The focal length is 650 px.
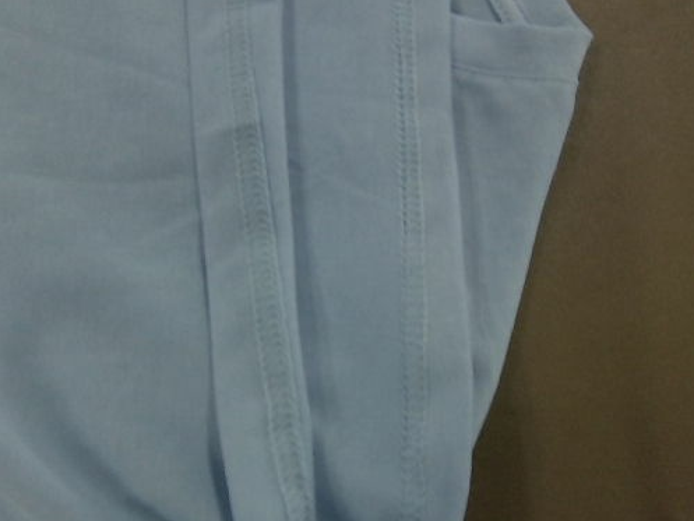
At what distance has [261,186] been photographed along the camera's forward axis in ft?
0.638

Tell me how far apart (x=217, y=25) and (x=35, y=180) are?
2.89 inches

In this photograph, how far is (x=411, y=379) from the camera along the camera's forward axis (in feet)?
0.594

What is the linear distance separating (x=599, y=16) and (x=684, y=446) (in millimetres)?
141

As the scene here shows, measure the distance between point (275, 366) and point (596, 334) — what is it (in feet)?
0.312

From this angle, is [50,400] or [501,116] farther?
[501,116]

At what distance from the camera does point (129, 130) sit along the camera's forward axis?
0.649 feet

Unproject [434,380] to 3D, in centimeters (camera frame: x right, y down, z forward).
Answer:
(2.5, 3.4, 18.1)

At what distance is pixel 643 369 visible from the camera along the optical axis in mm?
189

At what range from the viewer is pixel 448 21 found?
210 mm

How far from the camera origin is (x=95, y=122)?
0.649ft

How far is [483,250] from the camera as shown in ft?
0.636

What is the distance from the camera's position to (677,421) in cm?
18.6

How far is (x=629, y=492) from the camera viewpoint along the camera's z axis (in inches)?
7.12

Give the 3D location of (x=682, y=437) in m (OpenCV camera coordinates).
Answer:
(0.097, 0.051, 0.185)

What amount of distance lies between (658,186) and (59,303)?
18.5 centimetres

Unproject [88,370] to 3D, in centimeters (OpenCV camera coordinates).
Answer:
(-7.2, 3.1, 18.1)

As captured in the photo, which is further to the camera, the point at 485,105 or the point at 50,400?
the point at 485,105

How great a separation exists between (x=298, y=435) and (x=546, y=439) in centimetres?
7.1

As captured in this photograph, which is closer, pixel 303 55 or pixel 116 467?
pixel 116 467

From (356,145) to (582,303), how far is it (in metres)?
0.084
